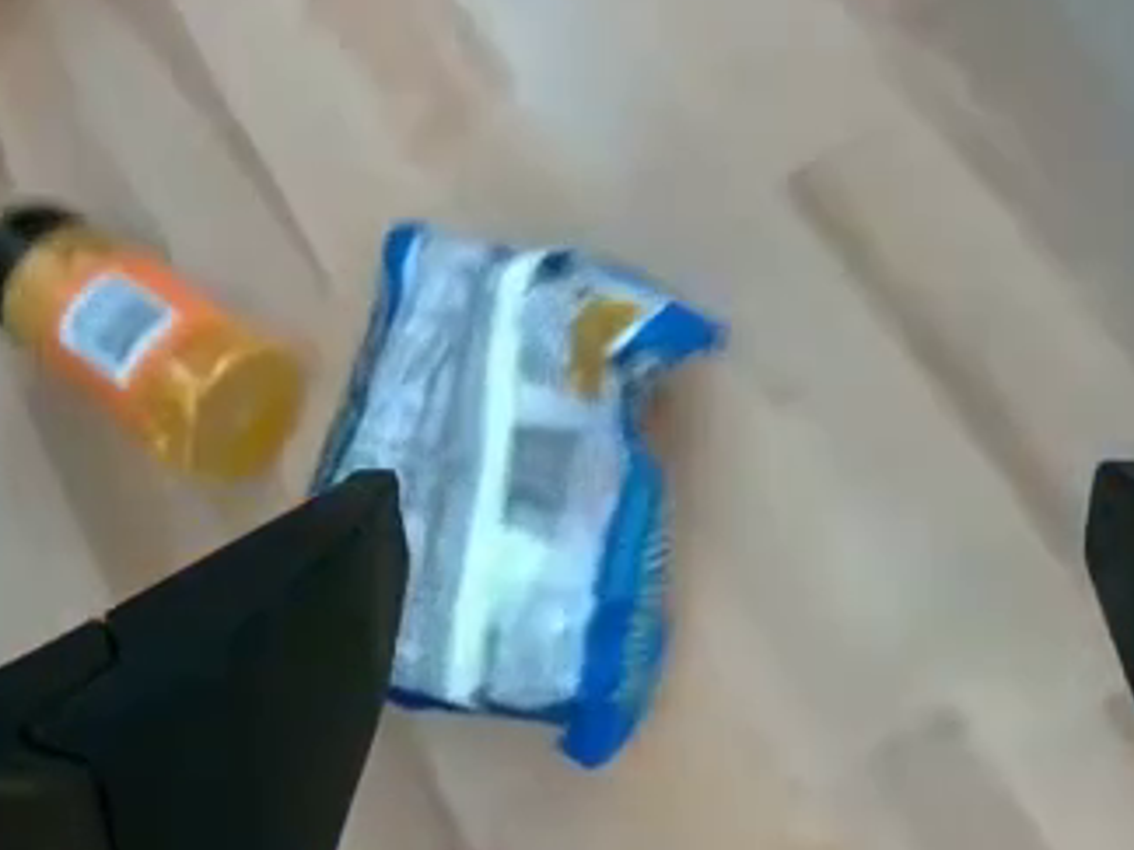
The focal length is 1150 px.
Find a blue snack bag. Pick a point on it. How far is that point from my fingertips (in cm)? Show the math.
Where the fingertips would meet: pixel (781, 532), depth ≈ 10.9 cm
Blue snack bag: pixel (523, 341), depth ≈ 29.4 cm
Forward = object depth − fingertip depth = 29.4 − 10.9 = 18.5 cm
Right of the fingertips ≈ -4.8 cm
Down from the fingertips ≈ -1.7 cm
Total distance = √(forward² + right² + down²) = √(18.5² + (-4.8)² + (-1.7)²) = 19.2 cm
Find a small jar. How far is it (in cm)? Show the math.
Location: (173, 362)
Edge pixels: (96, 393), (177, 274)
Apparent span = √((177 − 96)² + (393 − 274)²) = 144 px
Real span ≈ 4.2 cm
Distance from the camera = focal length × real span / apparent span = 1150 × 4.2 / 144 = 33.5 cm
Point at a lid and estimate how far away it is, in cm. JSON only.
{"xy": [26, 222], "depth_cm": 36.0}
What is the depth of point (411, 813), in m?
0.324
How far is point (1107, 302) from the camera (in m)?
0.282
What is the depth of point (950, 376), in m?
0.292
